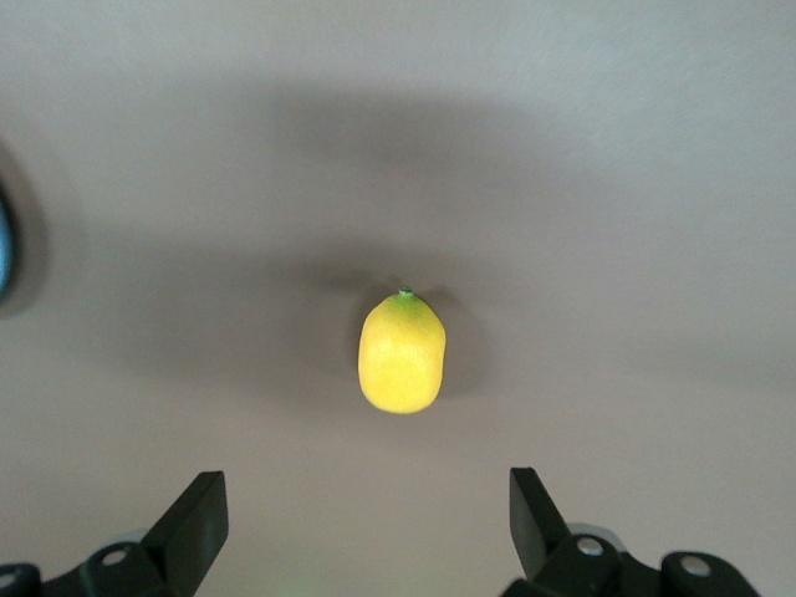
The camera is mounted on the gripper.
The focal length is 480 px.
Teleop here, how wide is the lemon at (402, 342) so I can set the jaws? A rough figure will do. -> 5 centimeters
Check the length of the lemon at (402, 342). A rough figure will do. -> 8 centimeters
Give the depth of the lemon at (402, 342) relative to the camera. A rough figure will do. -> 29 centimeters
